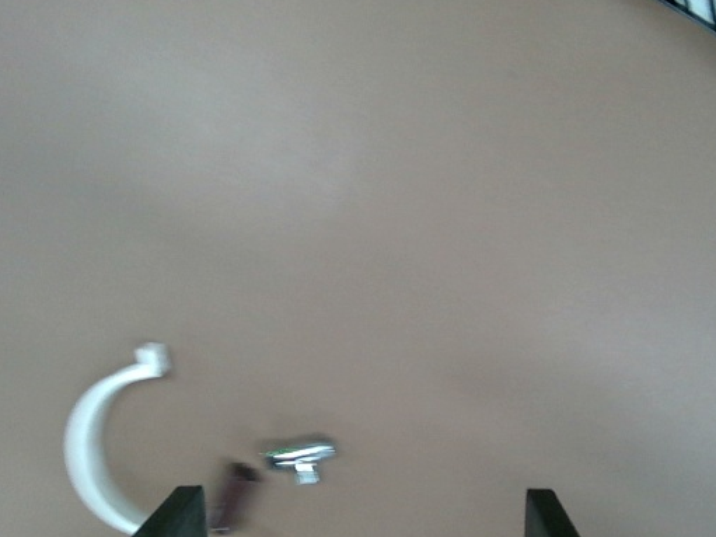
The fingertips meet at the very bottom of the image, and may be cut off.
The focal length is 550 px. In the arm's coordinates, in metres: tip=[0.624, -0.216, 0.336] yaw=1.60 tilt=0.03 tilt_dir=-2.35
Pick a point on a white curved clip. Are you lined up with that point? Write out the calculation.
White curved clip: at (84, 461)
Where the gripper would land: (395, 355)
Offset right in the picture: about -0.292 m
Offset up in the picture: about -0.095 m
Picture right, in the arm's axes = (cos(yaw), sin(yaw)) = (cos(1.60), sin(1.60)) = (-0.029, 1.000)
Picture up, in the arm's axes = (-sin(yaw), cos(yaw)) = (-1.000, -0.029)
Move = offset right * picture right + offset up * picture up = -0.292 * (-0.029, 1.000) + (-0.095) * (-1.000, -0.029) = (0.103, -0.289) m
Target = tip + move = (0.624, -0.216) + (0.103, -0.289) = (0.727, -0.505) m
Length of the move = sqrt(0.103^2 + (-0.289)^2) = 0.307 m
Lined up (within 0.02 m)? 0.307 >= 0.02, so no
